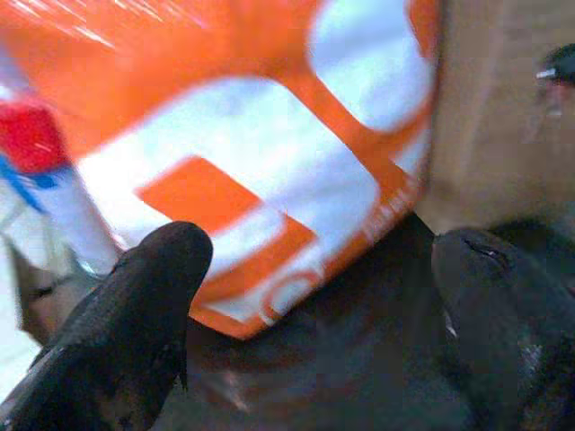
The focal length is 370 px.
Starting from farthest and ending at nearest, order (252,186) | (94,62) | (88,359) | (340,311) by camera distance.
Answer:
(340,311), (252,186), (94,62), (88,359)

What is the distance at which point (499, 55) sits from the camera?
268mm

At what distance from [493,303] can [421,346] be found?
27.7 cm

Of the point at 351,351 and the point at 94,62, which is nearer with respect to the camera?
the point at 94,62

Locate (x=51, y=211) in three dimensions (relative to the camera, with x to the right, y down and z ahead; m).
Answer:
(-0.209, -0.004, 0.319)

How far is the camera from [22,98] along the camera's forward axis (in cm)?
22.5

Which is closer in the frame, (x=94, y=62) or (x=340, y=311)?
(x=94, y=62)

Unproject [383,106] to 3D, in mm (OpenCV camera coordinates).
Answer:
(68, -80, 265)

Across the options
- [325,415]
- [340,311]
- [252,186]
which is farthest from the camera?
[340,311]

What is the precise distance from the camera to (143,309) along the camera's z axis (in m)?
0.066

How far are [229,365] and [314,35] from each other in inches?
10.74

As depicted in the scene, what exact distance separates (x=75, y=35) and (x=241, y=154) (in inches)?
4.09

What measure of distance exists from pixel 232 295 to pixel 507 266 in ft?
0.791

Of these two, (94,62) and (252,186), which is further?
(252,186)

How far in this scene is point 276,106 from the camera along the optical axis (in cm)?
22.3

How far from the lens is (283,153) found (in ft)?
0.788

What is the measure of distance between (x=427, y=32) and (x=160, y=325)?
0.267 meters

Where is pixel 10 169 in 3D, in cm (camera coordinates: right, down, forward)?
(-22.1, -3.7, 28.7)

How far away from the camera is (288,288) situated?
0.312 meters

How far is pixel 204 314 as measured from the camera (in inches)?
11.85

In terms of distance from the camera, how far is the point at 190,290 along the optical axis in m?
0.089

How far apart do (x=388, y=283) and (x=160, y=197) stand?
0.791 ft

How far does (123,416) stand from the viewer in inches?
2.43
